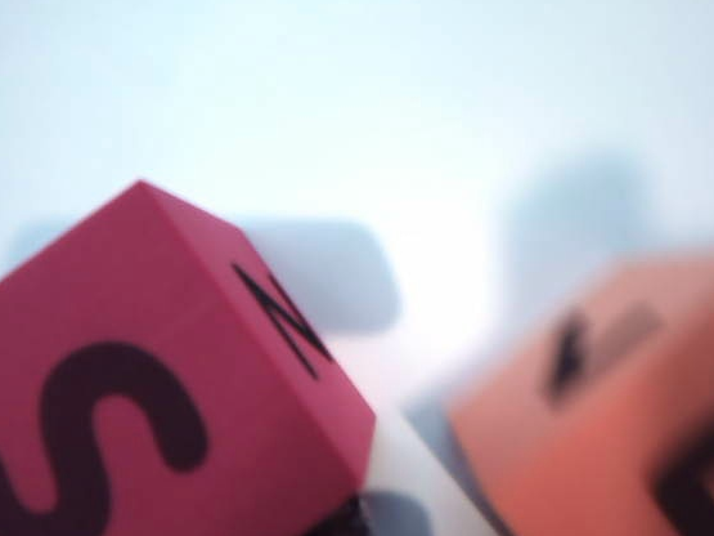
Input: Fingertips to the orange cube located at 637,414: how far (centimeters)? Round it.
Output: About 5 cm
